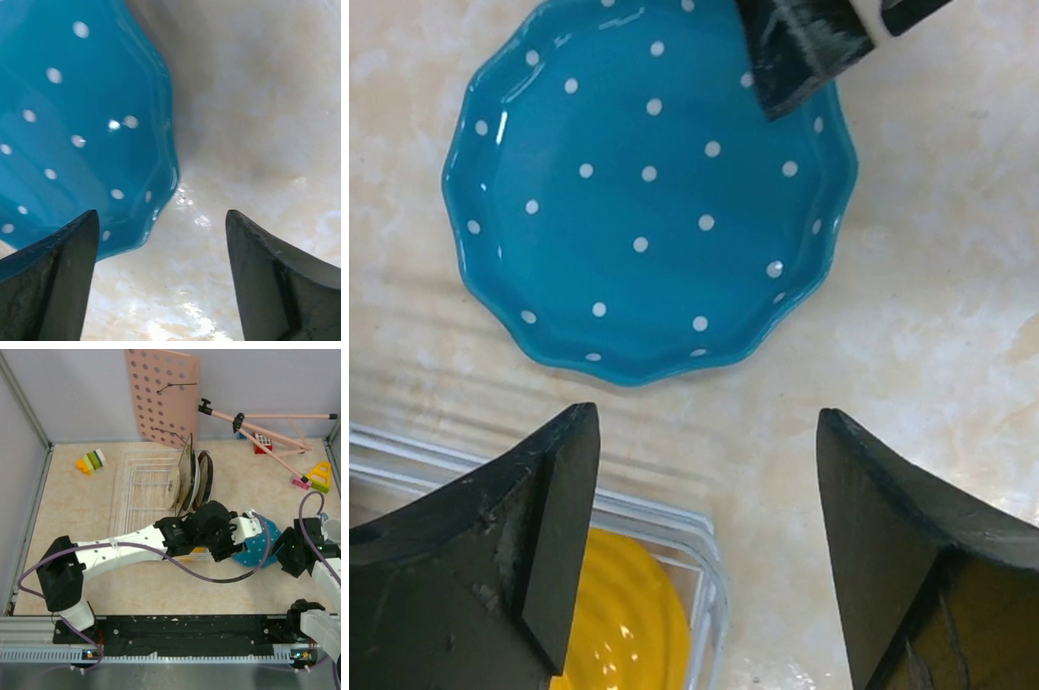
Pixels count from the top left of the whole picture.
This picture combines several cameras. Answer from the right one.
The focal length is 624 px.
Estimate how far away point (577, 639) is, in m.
0.245
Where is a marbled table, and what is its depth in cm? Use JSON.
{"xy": [1003, 288], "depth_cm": 28.4}
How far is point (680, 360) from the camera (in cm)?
29.1
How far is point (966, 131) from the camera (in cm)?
28.9
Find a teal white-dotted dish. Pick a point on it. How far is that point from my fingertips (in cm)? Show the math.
Where the fingertips would meet: pixel (702, 426), depth ≈ 14.9 cm
Teal white-dotted dish: pixel (644, 187), depth ≈ 30.6 cm
Ahead = object depth − fingertip depth = 30.6 − 14.9 = 15.7 cm
Right of the fingertips ≈ -2.9 cm
Down from the fingertips ≈ -9.7 cm
Straight-line distance = √(ahead² + right² + down²) = √(15.7² + (-2.9)² + (-9.7)²) = 18.7 cm
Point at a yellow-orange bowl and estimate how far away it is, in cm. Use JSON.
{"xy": [622, 618], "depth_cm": 25.5}
